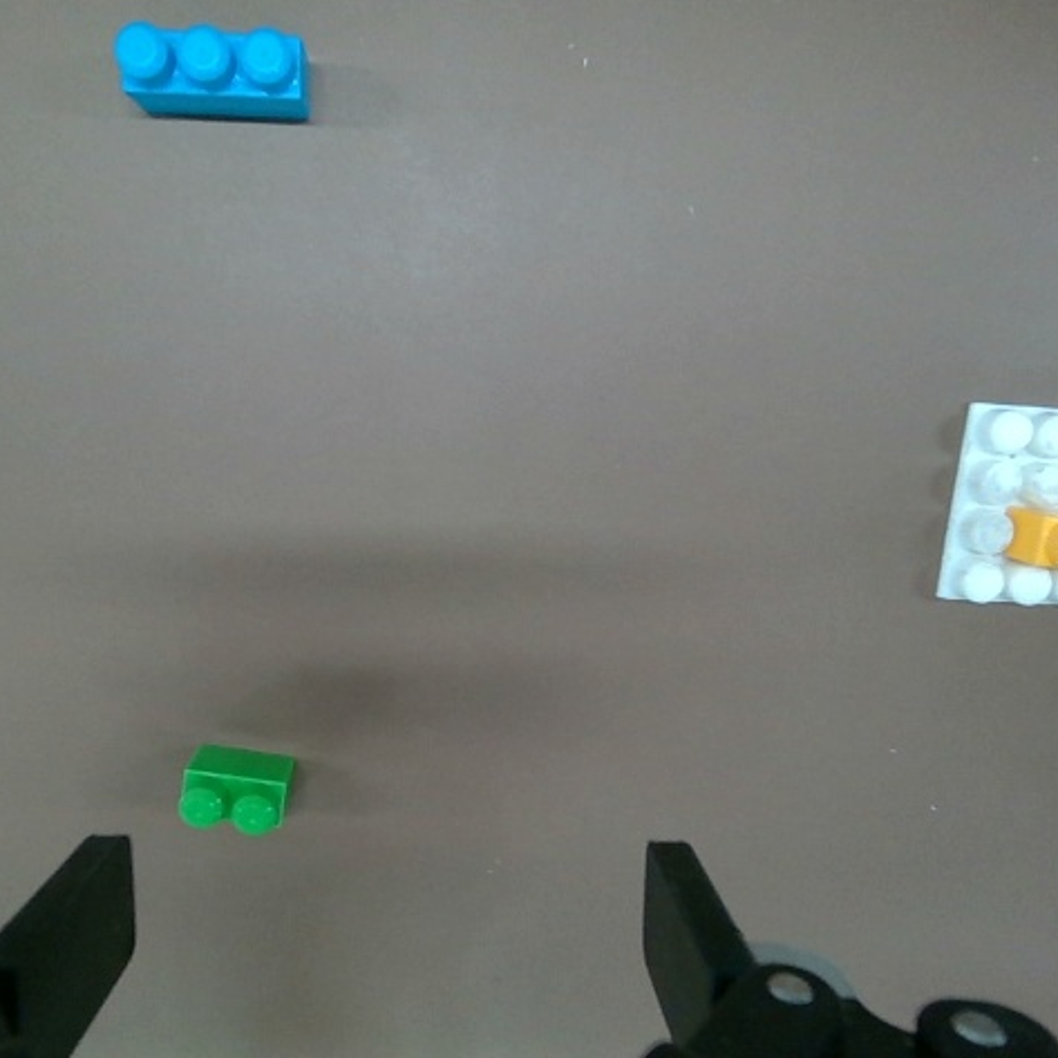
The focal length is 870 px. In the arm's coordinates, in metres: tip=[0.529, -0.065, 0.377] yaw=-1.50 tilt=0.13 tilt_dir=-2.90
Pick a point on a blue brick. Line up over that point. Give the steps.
Blue brick: pixel (200, 72)
Where the gripper would land: (417, 499)
Offset right in the image: about -0.105 m
Offset up in the image: about 0.232 m
Image right, in the arm's axes = (cos(yaw), sin(yaw)) = (cos(-1.50), sin(-1.50)) = (0.071, -0.997)
Image up, in the arm's axes = (-sin(yaw), cos(yaw)) = (0.997, 0.071)
Move = offset right * image right + offset up * image up = -0.105 * (0.071, -0.997) + 0.232 * (0.997, 0.071) = (0.224, 0.121) m
Target = tip + move = (0.529, -0.065) + (0.224, 0.121) = (0.753, 0.056) m
Length of the move = sqrt(0.224^2 + 0.121^2) = 0.255 m
Already lined up (within 0.02 m)? 0.255 >= 0.02, so no
